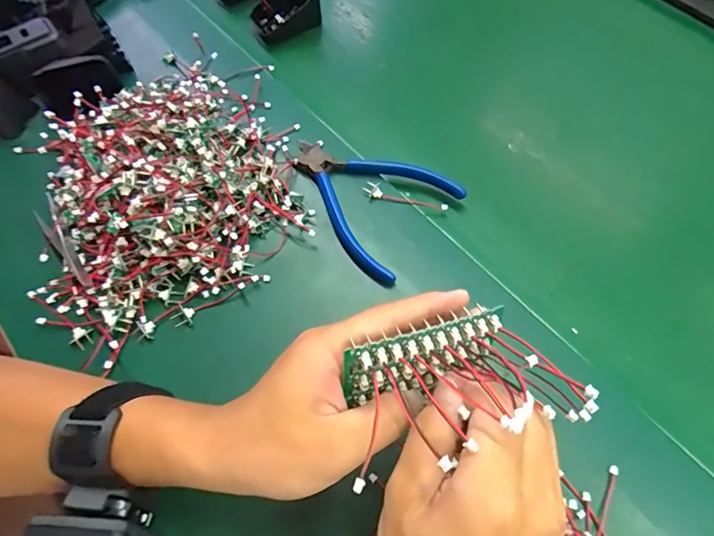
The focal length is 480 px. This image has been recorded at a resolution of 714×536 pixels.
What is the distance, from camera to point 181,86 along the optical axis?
1.335ft

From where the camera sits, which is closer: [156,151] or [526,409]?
[526,409]

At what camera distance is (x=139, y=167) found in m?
0.33

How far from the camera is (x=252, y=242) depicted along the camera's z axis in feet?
1.22

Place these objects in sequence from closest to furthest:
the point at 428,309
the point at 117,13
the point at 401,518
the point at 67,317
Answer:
1. the point at 401,518
2. the point at 428,309
3. the point at 67,317
4. the point at 117,13

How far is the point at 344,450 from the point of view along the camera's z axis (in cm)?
21.2

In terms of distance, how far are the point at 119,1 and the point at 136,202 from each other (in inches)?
11.87

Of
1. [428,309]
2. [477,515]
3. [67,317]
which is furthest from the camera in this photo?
[67,317]

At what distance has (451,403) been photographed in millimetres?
216

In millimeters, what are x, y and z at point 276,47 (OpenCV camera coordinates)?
(-82, -223, 482)

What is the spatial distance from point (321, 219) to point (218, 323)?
111mm

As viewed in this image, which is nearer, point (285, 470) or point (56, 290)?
point (285, 470)

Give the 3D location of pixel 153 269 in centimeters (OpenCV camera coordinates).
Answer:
(-14.5, 0.1, 33.8)

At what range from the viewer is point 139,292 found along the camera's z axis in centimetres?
34.1

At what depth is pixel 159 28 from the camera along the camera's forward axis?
48.8 cm

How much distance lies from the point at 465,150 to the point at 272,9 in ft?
1.73

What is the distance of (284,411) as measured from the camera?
215mm

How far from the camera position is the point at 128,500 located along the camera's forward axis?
0.791ft

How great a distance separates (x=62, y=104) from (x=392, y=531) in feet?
1.47

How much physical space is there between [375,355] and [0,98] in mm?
417

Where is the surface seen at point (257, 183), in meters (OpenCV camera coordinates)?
(-0.077, -0.066, 0.369)

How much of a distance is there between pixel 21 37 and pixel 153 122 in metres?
0.18

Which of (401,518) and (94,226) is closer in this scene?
(401,518)
